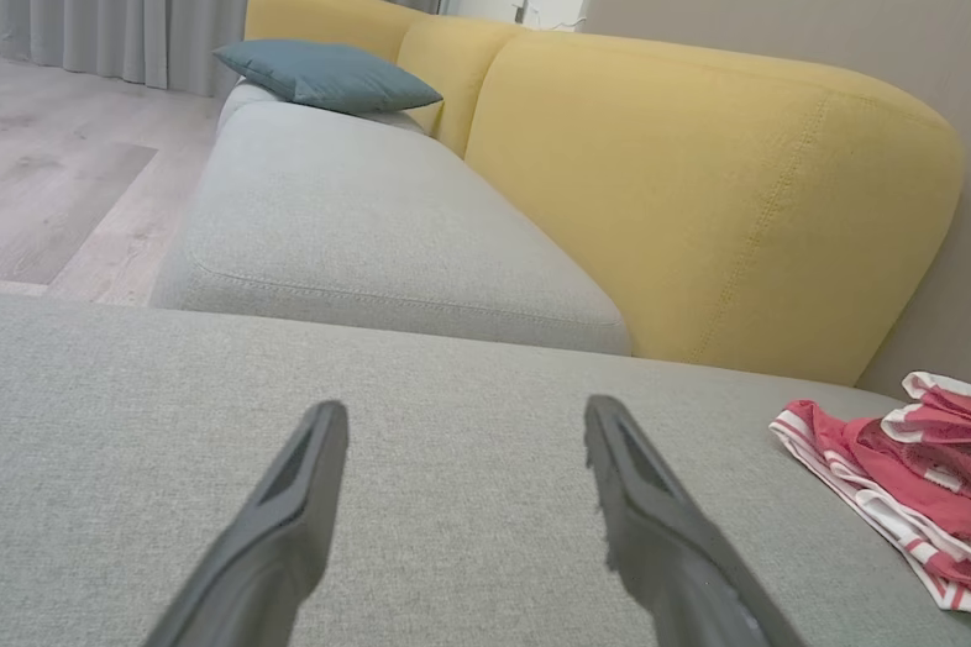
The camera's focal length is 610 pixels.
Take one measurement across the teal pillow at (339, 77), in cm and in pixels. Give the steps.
Physical size ~ 67.6 cm
Edges: (214, 52), (441, 99)
Apparent size = sqrt((441 - 214)**2 + (99 - 52)**2) = 232 px
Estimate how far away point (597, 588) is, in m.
0.280
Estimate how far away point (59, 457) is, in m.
0.274
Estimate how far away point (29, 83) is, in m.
2.650
